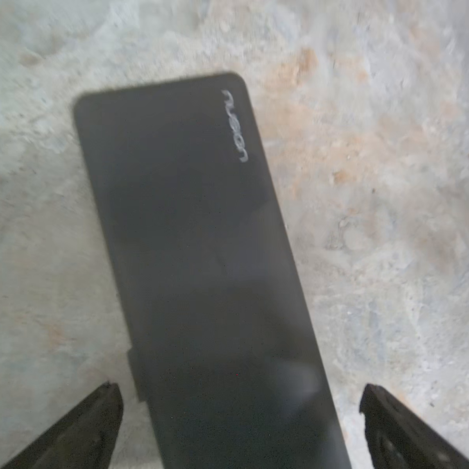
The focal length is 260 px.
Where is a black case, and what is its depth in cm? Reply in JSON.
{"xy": [227, 364], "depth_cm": 11.2}
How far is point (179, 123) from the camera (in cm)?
12.0
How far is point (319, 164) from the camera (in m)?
0.134
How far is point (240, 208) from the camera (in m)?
0.121
